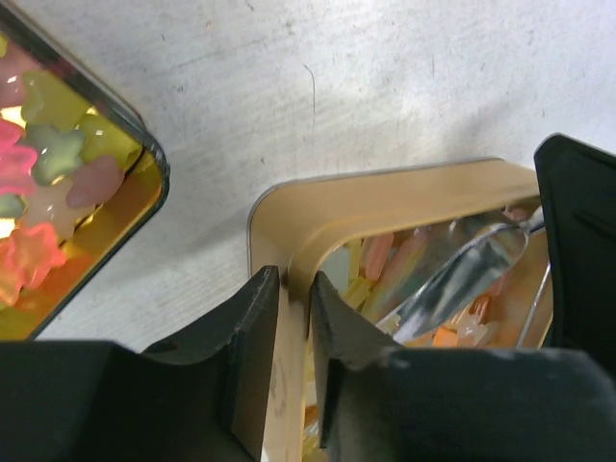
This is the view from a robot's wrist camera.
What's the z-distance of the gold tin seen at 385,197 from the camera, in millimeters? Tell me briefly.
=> The gold tin seen at 385,197 sits 165 millimeters from the camera.
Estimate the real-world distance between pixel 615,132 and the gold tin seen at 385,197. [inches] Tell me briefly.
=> The distance of pixel 615,132 from the gold tin seen at 385,197 is about 9.7 inches.
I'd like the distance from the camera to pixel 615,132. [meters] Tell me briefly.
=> The camera sees pixel 615,132 at a depth of 0.288 meters.
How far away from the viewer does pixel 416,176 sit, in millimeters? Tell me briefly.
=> In camera coordinates, pixel 416,176 has a depth of 193 millimeters.
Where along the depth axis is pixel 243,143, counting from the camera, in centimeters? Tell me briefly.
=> Along the camera's viewing axis, pixel 243,143 is 15.8 centimeters out.
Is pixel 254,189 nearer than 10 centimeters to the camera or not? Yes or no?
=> no
